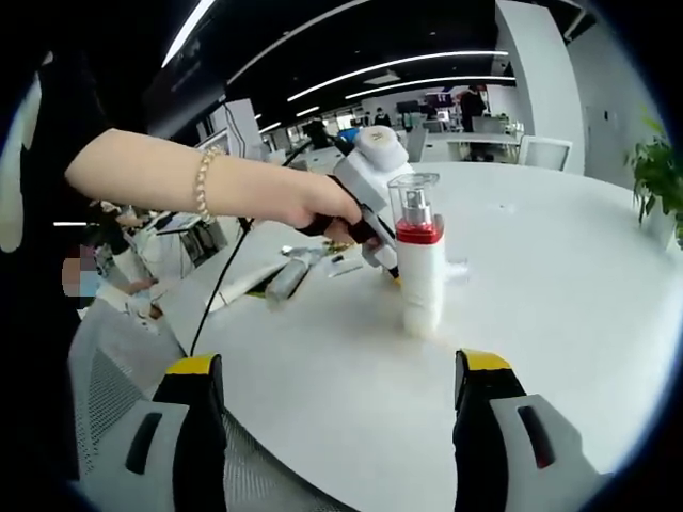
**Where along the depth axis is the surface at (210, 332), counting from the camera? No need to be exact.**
Roughly 322 millimeters.

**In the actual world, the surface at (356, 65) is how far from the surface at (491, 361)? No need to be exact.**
It's about 5482 millimeters.

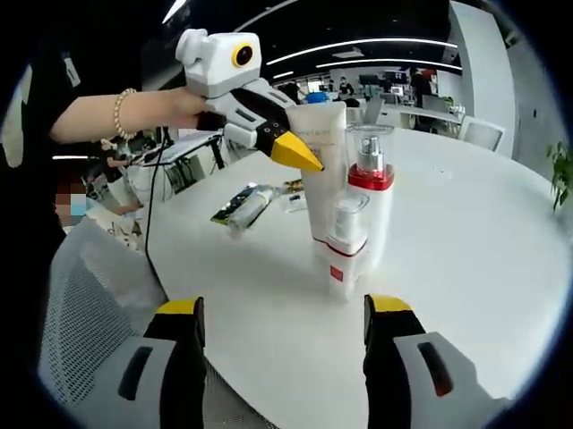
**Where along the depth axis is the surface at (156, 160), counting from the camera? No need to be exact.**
Roughly 661 millimeters.

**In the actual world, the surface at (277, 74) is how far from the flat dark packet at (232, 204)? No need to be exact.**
It's about 5723 millimeters.

